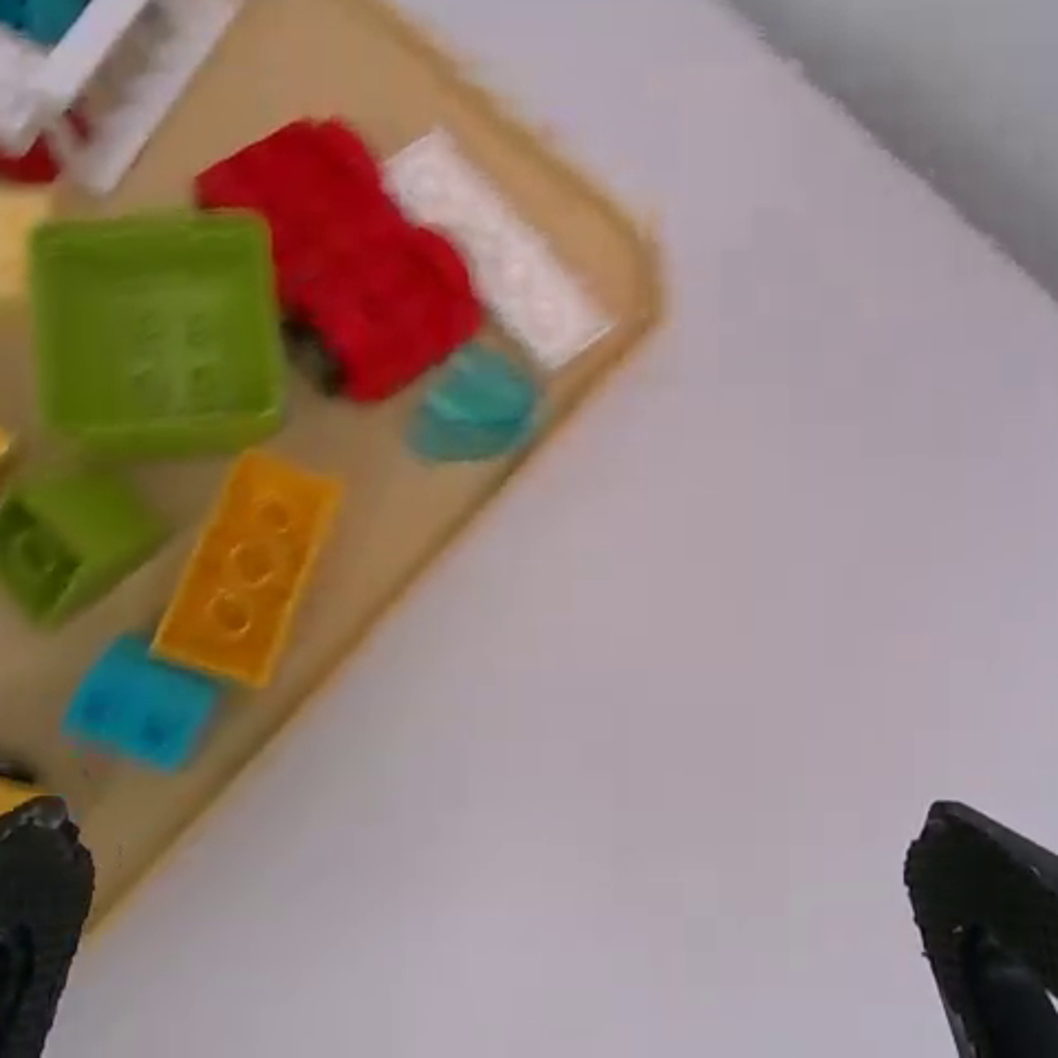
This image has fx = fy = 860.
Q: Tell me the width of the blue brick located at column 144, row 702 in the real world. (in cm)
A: 3.5 cm or so.
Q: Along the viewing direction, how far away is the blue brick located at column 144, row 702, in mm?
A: Roughly 228 mm from the viewpoint.
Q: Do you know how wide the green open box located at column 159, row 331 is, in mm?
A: I'd say 65 mm.
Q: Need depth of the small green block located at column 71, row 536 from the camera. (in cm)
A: 23.1 cm or so.
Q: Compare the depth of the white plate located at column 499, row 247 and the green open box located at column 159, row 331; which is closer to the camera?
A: The green open box is the nearer one.
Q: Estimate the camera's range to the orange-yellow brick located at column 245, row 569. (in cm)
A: Looks like 24.8 cm.
